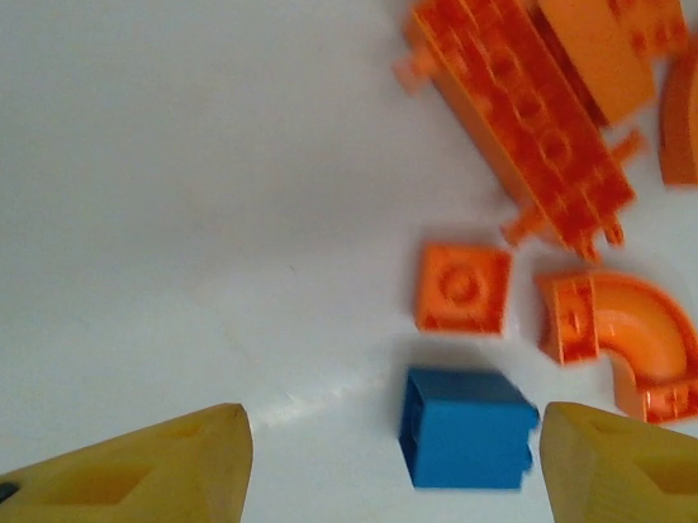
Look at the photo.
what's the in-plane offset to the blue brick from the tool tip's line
right by 1.0 inches and down by 2.2 inches
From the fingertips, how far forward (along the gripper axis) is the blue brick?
2.1 inches
